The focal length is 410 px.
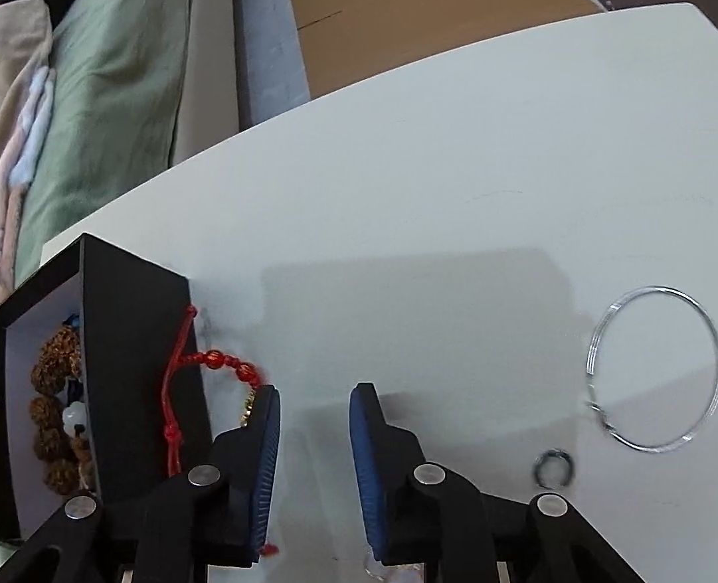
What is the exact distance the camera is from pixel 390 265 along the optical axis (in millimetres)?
141

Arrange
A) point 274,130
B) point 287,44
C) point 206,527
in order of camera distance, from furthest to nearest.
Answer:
point 287,44 → point 274,130 → point 206,527

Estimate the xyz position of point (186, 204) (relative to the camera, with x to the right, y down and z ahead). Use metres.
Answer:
(-0.084, -0.043, 0.186)

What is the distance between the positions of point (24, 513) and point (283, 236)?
0.18 m

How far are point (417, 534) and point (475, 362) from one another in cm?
6.7

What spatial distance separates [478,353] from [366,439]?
0.162ft

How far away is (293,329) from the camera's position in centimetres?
14.8

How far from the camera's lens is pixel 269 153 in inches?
6.87

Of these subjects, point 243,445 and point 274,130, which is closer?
point 243,445

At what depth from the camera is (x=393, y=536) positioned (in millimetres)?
65

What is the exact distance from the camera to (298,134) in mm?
172

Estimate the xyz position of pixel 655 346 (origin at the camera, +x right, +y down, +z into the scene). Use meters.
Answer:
(0.094, 0.017, 0.103)

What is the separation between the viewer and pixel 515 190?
0.432 feet

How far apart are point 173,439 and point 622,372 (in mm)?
149

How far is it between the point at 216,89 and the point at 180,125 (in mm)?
189

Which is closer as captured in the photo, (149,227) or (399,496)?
(399,496)

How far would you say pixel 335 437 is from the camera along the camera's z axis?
0.433ft

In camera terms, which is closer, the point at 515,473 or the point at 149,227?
the point at 515,473

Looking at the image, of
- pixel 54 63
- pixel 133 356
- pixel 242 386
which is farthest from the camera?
pixel 54 63

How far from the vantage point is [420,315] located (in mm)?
133

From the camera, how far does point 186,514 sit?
0.206 ft

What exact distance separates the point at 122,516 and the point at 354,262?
0.11 meters

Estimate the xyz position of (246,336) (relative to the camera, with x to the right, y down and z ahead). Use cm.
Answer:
(-4.4, 1.8, 15.4)
